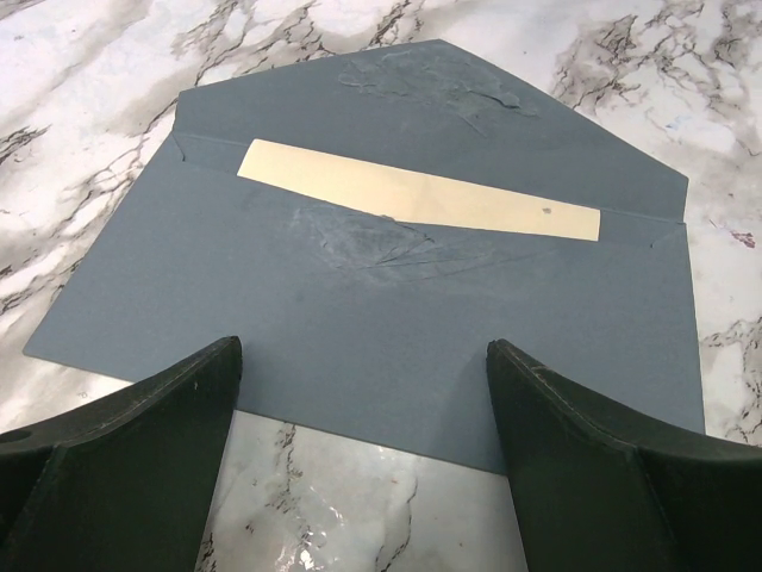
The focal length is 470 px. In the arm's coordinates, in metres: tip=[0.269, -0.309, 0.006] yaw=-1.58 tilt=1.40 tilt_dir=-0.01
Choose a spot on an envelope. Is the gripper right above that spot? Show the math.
Envelope: at (366, 316)
Going straight down, the gripper lands at: (364, 355)
Gap right in the image ≈ 0.001 m
Gap up in the image ≈ 0.015 m
Image right, in the arm's axes = (cos(yaw), sin(yaw)) = (cos(-1.58), sin(-1.58)) = (-0.009, -1.000)
Image up, in the arm's axes = (-sin(yaw), cos(yaw)) = (1.000, -0.009)
Move = gap right * image right + gap up * image up = 0.001 * (-0.009, -1.000) + 0.015 * (1.000, -0.009) = (0.015, -0.001) m
Goal = tip + move = (0.269, -0.309) + (0.015, -0.001) = (0.284, -0.310) m
Distance to move = sqrt(0.015^2 + (-0.001)^2) = 0.015 m
Lined up (within 0.02 m)? 0.015 < 0.02, so yes
